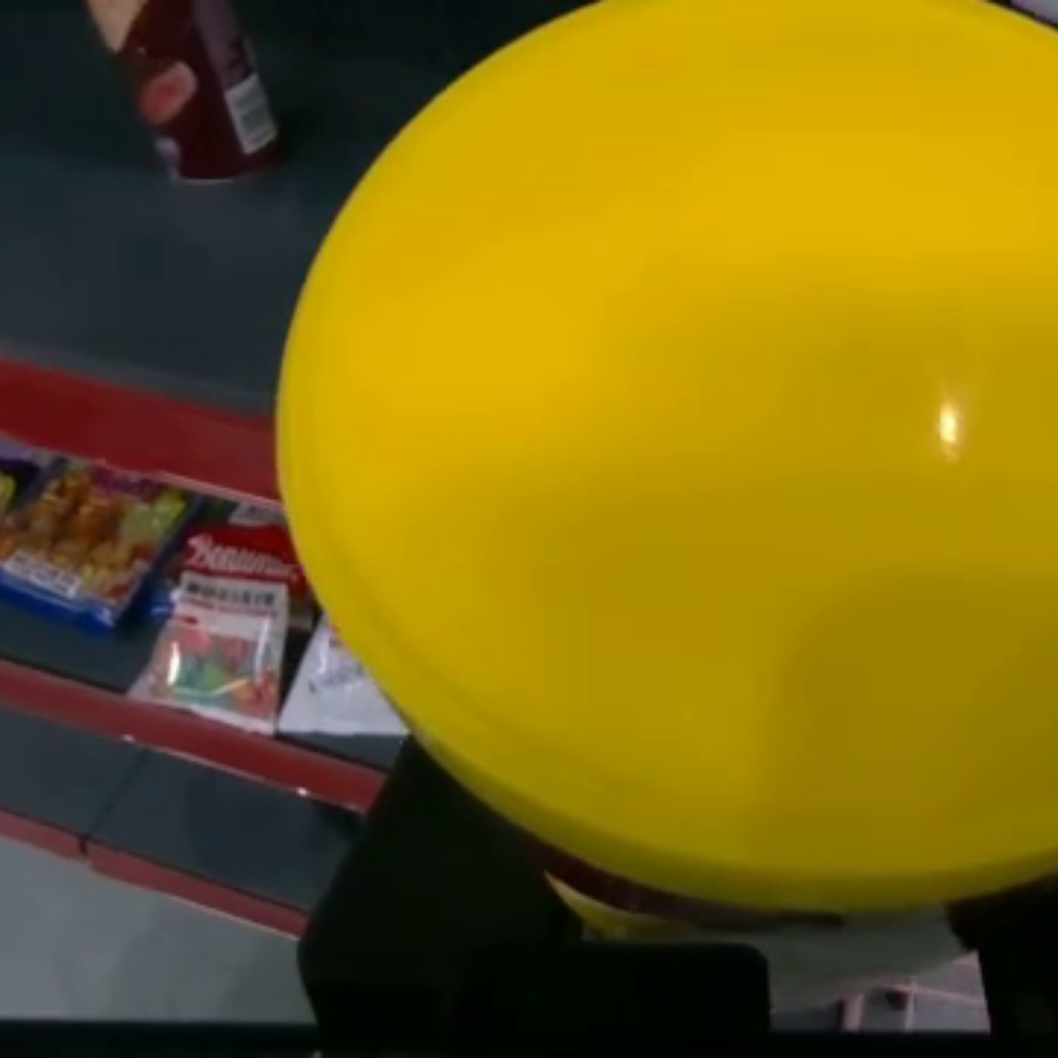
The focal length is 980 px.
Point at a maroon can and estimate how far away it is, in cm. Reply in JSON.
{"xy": [221, 101], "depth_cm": 49.5}
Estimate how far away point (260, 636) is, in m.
0.803
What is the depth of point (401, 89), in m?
0.584
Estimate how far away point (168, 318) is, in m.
0.458
